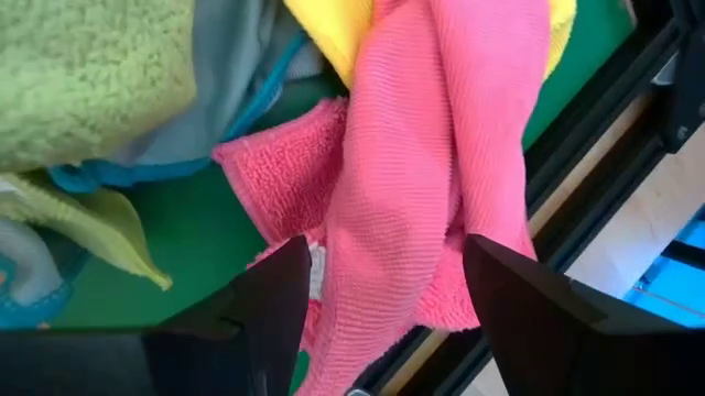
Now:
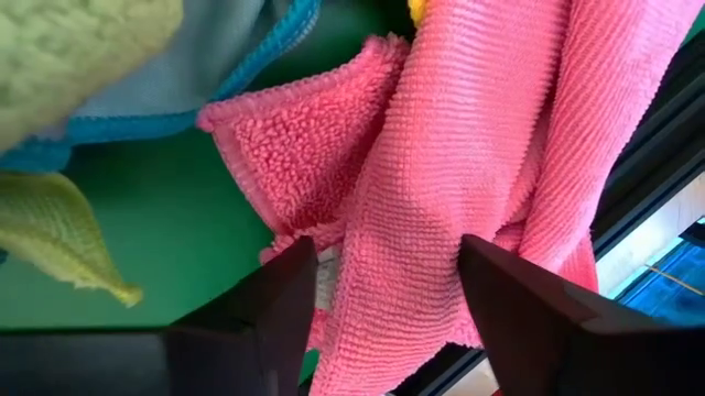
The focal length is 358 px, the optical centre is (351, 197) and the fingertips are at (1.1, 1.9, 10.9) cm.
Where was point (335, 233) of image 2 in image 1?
[318, 234]
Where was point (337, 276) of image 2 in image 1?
[325, 268]
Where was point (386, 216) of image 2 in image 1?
[357, 215]
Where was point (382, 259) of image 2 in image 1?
[358, 250]
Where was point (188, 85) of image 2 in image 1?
[204, 140]
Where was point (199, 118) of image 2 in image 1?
[213, 153]
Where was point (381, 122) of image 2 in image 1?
[339, 152]
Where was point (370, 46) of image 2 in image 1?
[321, 103]
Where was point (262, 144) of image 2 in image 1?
[254, 169]
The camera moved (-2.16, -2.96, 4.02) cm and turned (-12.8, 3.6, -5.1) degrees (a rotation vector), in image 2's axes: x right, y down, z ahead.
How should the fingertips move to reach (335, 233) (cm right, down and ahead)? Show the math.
Same point in image 1: (318, 234)
Lens distortion: small
Corrected for the turn = (318, 234) rotated by (12.8, -3.6, 5.1) degrees = (295, 150)
Shift in y = 150 - 233 = -83 px
Pixels from centre = 150 - 197 = -47 px
Depth = (focal length * move down - pixels from centre * move ahead) / shift = (358 * (-2.96) - (-47) * 4.02) / (-83) = (-1059.68 - (-188.94)) / (-83) = -870.74 / (-83) = 10.5 cm
Right of the camera = (x - centre x) * depth / focal length = (335 - 351) * 10.5 / 358 = -0.5 cm
Down from the camera = (y - centre y) * depth / focal length = (233 - 197) * 10.5 / 358 = 1.1 cm
Offset = (right, down, depth) - fingertips = (-0.5, 1.1, 10.5) - (1.1, 1.9, 10.9) = (-1.6, -0.8, -0.4) cm
If I closed now, would that point be between the fingertips? yes
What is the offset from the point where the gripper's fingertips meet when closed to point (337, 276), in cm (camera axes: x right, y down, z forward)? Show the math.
Same point in image 1: (325, 268)
Lens distortion: small
Corrected for the turn = (325, 268) rotated by (12.8, -3.6, 5.1) degrees = (300, 184)
Shift in y = 184 - 276 = -92 px
Pixels from centre = 184 - 197 = -13 px
Depth = (focal length * move down - pixels from centre * move ahead) / shift = (358 * (-2.96) - (-13) * 4.02) / (-92) = (-1059.68 - (-52.26)) / (-92) = -1007.42 / (-92) = 11.0 cm
Right of the camera = (x - centre x) * depth / focal length = (337 - 351) * 11.0 / 358 = -0.4 cm
Down from the camera = (y - centre y) * depth / focal length = (276 - 197) * 11.0 / 358 = 2.4 cm
Offset = (right, down, depth) - fingertips = (-0.4, 2.4, 11.0) - (1.1, 1.9, 10.9) = (-1.5, 0.5, 0.1) cm
If I closed now, would that point be between the fingertips? yes
